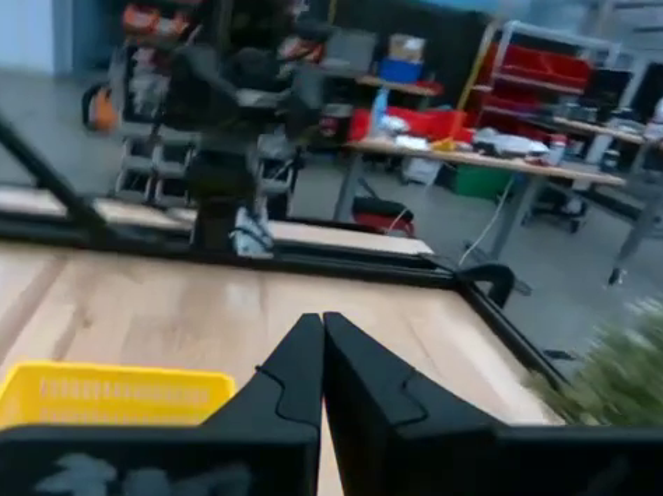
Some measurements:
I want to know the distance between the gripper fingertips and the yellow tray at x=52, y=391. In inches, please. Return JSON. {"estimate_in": 11.0}
